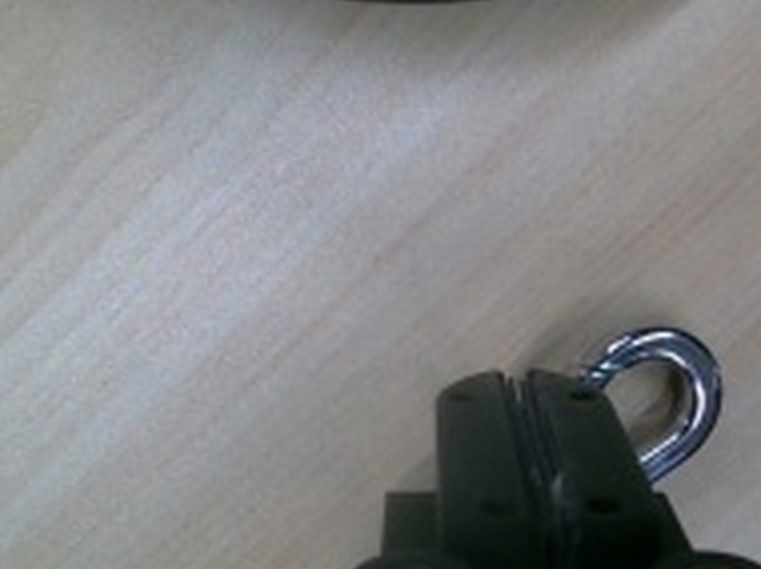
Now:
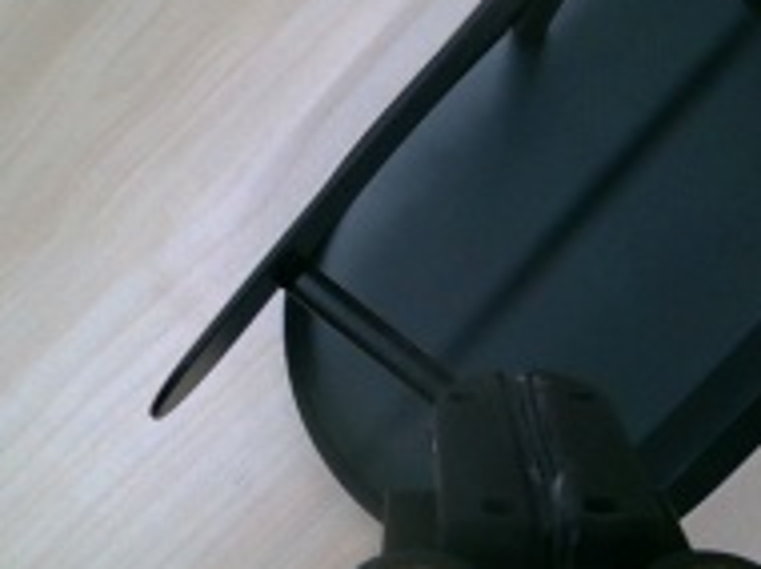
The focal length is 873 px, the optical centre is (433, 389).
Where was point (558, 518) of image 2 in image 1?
on the gripper
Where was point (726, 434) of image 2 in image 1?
out of view
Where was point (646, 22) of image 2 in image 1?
out of view
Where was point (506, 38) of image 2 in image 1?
out of view
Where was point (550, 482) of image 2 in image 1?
on the gripper
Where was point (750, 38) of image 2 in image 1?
out of view
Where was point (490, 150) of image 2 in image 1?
out of view
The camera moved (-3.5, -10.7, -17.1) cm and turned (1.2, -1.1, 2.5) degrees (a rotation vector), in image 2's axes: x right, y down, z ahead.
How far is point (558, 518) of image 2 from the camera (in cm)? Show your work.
Match in image 1: it moves with the camera, so can't triangulate
Estimated depth ≈ 8.2 cm
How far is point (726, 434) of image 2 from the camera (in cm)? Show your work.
Match in image 1: out of view, so can't triangulate
Estimated depth ≈ 29.6 cm
